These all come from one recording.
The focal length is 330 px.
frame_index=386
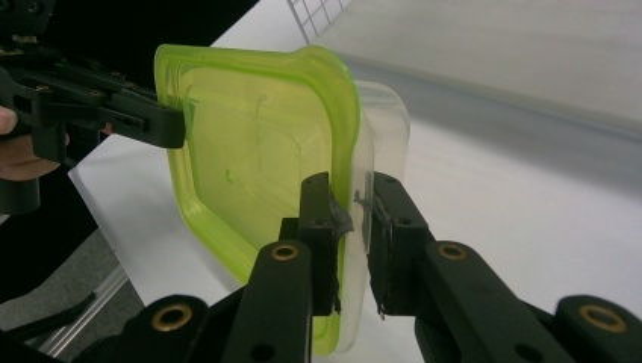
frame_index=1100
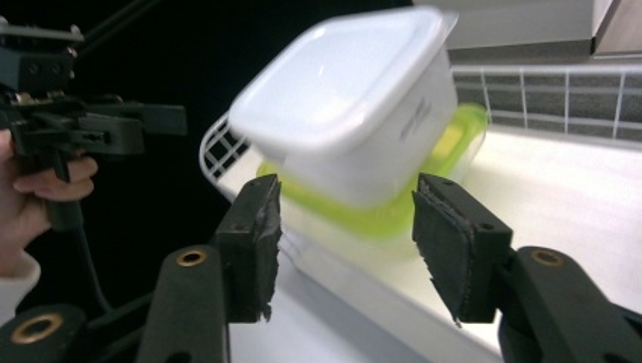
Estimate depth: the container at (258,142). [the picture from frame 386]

170 millimeters

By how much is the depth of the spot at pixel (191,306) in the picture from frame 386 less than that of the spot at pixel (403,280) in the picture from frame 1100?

149 millimeters

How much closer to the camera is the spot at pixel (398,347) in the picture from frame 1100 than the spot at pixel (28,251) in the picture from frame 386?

729 millimeters

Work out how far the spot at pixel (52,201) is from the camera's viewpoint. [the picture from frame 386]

1077 millimeters

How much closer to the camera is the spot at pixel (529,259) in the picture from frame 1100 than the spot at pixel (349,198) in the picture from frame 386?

26 millimeters

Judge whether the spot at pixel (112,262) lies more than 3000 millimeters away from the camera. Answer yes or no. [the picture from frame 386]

no

